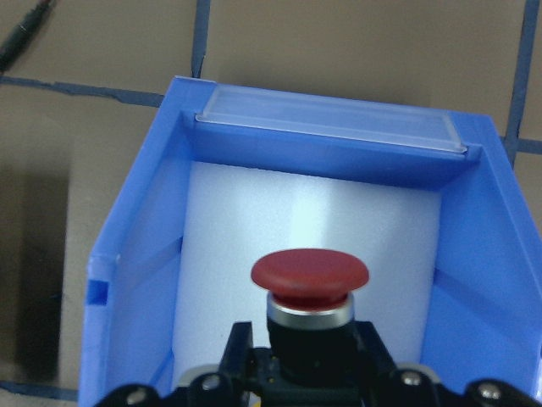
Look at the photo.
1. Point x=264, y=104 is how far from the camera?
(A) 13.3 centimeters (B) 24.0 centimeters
B
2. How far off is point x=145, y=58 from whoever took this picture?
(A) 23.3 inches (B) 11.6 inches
B
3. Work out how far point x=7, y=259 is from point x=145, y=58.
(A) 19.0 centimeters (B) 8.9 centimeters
A
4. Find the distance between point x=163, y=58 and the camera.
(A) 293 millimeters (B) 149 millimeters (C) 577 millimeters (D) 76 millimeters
A
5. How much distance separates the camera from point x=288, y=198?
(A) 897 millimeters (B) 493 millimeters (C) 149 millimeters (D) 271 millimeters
D
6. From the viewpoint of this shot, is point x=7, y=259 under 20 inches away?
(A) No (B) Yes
B
